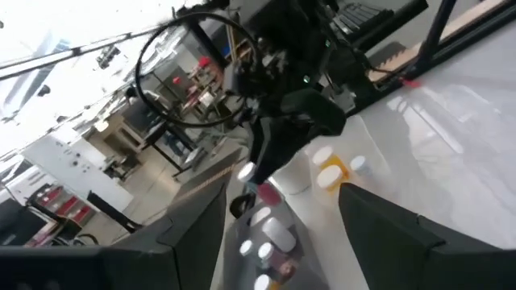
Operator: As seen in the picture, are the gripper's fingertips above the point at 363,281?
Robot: yes
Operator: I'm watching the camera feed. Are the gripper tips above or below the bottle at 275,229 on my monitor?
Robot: above
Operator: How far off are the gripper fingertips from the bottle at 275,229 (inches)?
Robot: 14.5 in
